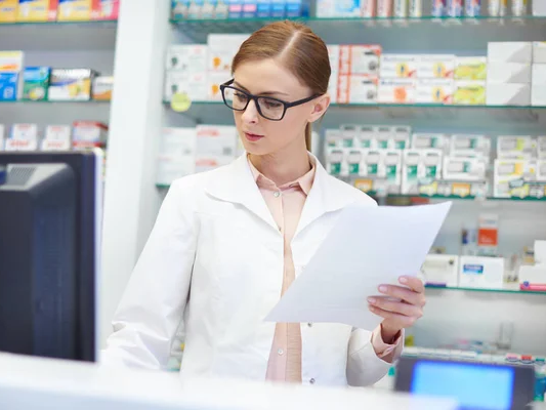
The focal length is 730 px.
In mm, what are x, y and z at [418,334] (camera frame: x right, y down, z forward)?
(707, 630, 3531)

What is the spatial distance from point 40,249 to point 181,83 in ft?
8.67

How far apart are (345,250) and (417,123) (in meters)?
2.32

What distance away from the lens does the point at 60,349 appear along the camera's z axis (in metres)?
0.97

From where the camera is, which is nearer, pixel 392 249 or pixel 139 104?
pixel 392 249

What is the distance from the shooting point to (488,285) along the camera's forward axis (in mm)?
3219

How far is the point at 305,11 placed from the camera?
3.52 m

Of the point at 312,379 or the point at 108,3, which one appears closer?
the point at 312,379

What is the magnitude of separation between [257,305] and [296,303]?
0.32 m

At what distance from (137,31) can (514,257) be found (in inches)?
82.1

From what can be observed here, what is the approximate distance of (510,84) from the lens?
3218 mm

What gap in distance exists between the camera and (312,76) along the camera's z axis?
1898 millimetres

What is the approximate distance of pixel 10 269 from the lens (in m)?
0.97

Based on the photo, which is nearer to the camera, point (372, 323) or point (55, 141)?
point (372, 323)

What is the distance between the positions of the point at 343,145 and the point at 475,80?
0.65 meters

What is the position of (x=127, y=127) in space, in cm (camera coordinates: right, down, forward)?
(-70, -37, 347)

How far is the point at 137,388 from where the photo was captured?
22.6 inches

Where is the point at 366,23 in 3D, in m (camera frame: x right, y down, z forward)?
(0.45, -0.87, 3.49)

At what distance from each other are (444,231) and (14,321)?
285 centimetres

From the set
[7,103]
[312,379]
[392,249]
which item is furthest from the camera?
[7,103]

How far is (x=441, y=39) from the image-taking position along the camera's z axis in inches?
141

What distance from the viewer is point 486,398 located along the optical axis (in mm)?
1031

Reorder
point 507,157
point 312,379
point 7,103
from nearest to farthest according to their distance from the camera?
point 312,379 < point 507,157 < point 7,103
